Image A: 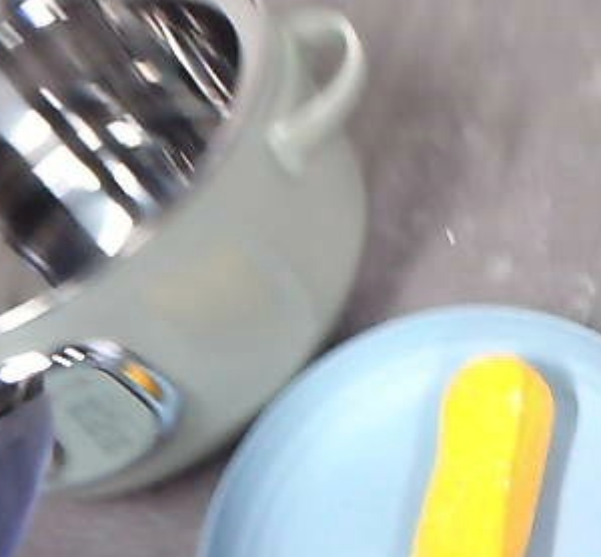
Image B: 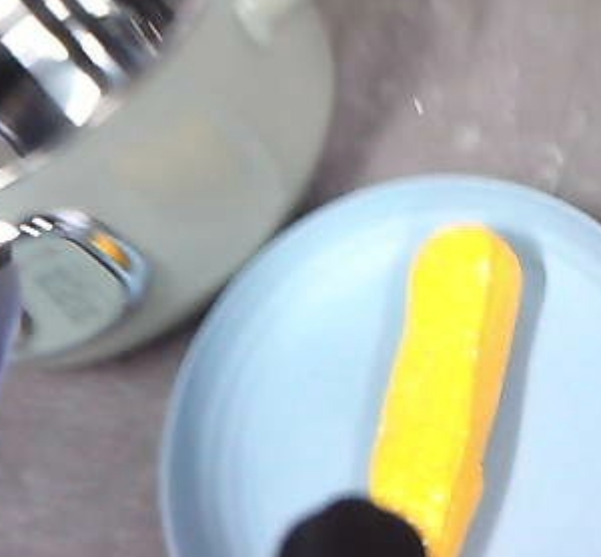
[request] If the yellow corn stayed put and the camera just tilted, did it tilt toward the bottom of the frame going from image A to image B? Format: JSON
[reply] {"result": "yes"}
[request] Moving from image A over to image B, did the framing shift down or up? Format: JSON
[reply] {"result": "down"}
